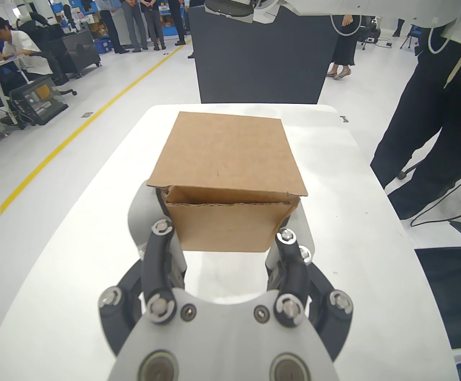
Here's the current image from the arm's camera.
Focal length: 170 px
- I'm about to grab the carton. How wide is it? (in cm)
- The carton has a width of 8.1 centimetres.
